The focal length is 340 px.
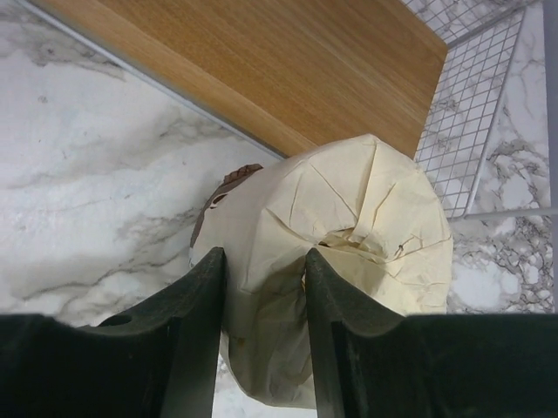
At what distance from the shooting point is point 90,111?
8.09 inches

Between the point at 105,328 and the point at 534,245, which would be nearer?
the point at 105,328

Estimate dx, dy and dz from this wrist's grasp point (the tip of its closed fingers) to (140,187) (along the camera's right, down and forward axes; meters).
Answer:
(-0.083, -0.034, 0.066)

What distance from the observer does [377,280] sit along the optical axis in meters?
0.148

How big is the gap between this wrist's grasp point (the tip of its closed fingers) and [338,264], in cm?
3.2

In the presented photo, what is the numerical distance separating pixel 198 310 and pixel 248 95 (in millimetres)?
183

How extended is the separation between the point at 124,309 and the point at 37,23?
6.90 inches

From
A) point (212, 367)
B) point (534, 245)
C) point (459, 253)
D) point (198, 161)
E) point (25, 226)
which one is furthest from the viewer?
point (534, 245)

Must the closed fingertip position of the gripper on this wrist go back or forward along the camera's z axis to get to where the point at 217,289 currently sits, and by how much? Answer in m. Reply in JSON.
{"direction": "back", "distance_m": 0.035}

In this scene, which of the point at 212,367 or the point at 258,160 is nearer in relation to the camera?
the point at 212,367

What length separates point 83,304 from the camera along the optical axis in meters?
0.198

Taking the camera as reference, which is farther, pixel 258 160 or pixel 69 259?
pixel 258 160

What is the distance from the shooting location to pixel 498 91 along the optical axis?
0.386 metres

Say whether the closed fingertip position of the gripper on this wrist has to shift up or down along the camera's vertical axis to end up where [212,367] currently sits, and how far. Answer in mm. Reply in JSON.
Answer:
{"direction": "down", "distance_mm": 29}

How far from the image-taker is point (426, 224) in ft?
0.506

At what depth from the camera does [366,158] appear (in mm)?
144

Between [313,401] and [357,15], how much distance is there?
28.9 cm

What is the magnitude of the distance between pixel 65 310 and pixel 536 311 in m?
0.468

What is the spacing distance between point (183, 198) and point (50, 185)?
0.247 feet

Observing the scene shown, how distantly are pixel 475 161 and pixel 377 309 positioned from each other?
343 mm

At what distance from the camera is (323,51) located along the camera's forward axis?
26.7cm

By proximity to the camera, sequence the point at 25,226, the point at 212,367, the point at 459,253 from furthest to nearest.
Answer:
the point at 459,253, the point at 25,226, the point at 212,367

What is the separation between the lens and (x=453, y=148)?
1.135ft

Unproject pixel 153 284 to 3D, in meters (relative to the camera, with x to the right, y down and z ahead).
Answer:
(-0.081, 0.046, 0.215)

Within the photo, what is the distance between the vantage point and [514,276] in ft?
1.240

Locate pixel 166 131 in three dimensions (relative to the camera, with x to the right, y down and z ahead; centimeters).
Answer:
(-7.6, -5.2, 22.4)

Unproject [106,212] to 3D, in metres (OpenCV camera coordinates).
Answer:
(-0.106, 0.001, 0.206)
